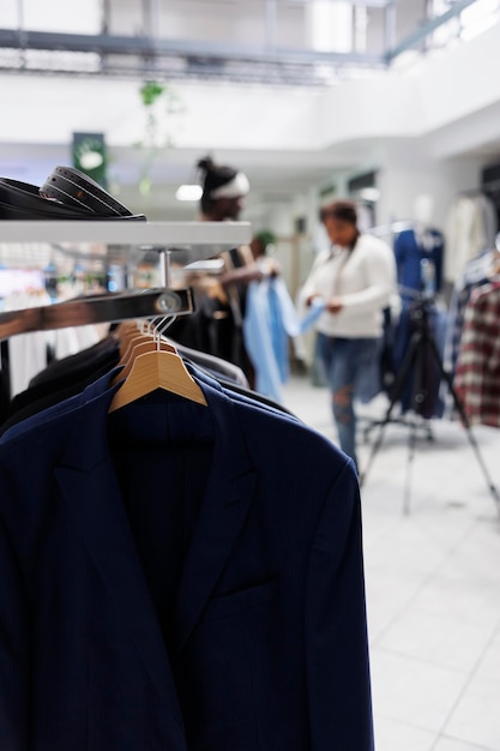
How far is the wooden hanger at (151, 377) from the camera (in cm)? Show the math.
Edges: (109, 408), (206, 402)
Real size ≈ 15.2 cm
Size in pixels = √((206 − 109)² + (408 − 402)²) = 97 px
Focal length ≈ 670 px
Distance = focal length × real size ÷ size in pixels = 670 × 15.2 ÷ 97 = 105.0 cm
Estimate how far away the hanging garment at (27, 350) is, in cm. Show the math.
Edges: (17, 294), (25, 389)
Real size ≈ 33.8 cm
Size in pixels = √((25 − 17)² + (389 − 294)²) = 95 px
Distance = focal length × real size ÷ size in pixels = 670 × 33.8 ÷ 95 = 238.4 cm
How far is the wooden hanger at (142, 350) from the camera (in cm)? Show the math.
Edges: (112, 381), (176, 348)
Real size ≈ 12.4 cm
Size in pixels = √((176 − 112)² + (381 − 348)²) = 72 px
Distance = focal length × real size ÷ size in pixels = 670 × 12.4 ÷ 72 = 115.4 cm
